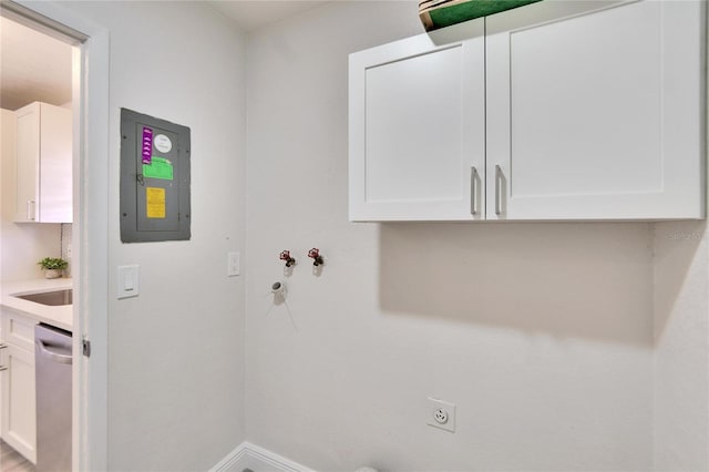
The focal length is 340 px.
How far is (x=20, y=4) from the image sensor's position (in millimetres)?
1044

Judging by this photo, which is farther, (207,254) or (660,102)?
(207,254)

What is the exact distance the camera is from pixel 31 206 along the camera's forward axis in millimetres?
2451

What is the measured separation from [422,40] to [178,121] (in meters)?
1.11

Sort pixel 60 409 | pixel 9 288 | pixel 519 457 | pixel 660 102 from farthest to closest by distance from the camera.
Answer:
pixel 9 288 → pixel 60 409 → pixel 519 457 → pixel 660 102

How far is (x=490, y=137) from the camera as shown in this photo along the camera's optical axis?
1.00 meters

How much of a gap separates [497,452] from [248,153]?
1.80 m

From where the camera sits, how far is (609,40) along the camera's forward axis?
2.88 feet

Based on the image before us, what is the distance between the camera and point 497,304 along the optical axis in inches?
51.0

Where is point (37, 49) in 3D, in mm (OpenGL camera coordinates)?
(-1810, 1065, -1946)

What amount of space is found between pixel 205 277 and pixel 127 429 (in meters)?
0.67

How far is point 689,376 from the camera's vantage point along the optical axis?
2.88 ft

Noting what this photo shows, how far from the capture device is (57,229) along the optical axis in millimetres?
2934

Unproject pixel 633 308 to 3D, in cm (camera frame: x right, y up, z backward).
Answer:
(90, -23, -110)

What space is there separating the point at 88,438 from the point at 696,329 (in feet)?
6.36

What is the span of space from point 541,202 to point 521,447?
929mm

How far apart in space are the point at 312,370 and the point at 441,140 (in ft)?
4.10

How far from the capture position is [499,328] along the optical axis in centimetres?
129

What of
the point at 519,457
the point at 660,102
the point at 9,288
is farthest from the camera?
the point at 9,288

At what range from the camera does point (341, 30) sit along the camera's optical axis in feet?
5.26

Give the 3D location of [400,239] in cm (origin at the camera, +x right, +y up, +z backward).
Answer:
(20, -2, -148)

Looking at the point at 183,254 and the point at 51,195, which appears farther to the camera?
the point at 51,195

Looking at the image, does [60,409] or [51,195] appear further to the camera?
[51,195]
